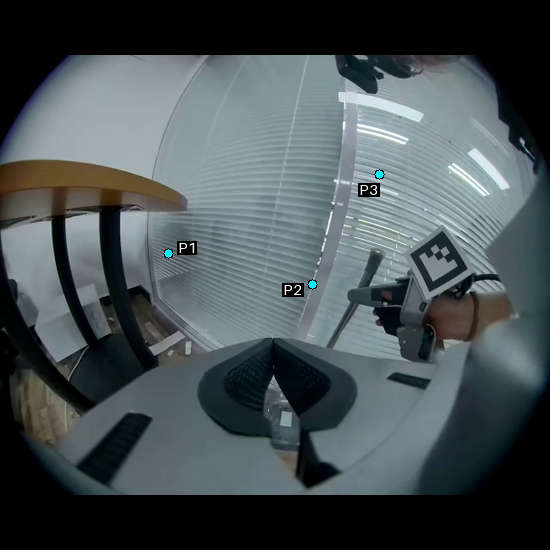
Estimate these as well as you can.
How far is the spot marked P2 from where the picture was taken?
0.333m
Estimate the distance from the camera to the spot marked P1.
0.548m
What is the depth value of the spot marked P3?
0.204m
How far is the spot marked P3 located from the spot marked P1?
0.861m
